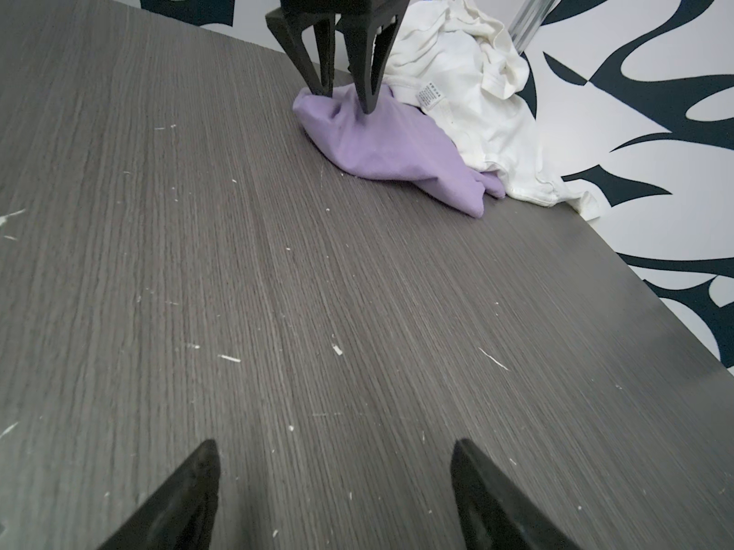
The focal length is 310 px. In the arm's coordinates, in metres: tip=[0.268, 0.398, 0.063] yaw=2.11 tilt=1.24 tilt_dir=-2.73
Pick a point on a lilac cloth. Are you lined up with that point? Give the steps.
Lilac cloth: at (391, 144)
Spot straight below the gripper: (294, 489)
Offset right in the image: about 0.057 m
Offset up in the image: about 0.256 m
Image right, in the arm's axes = (cos(yaw), sin(yaw)) = (cos(2.11), sin(2.11)) = (-0.513, 0.858)
Image up, in the arm's axes = (-sin(yaw), cos(yaw)) = (-0.858, -0.513)
Move = offset right * image right + offset up * image up = 0.057 * (-0.513, 0.858) + 0.256 * (-0.858, -0.513) = (-0.249, -0.082) m
New position = tip + move = (0.268, 0.398) + (-0.249, -0.082) = (0.019, 0.316) m
Length of the move = sqrt((-0.249)^2 + (-0.082)^2) = 0.262 m
Lined up (within 0.02 m)? 0.262 >= 0.02, so no
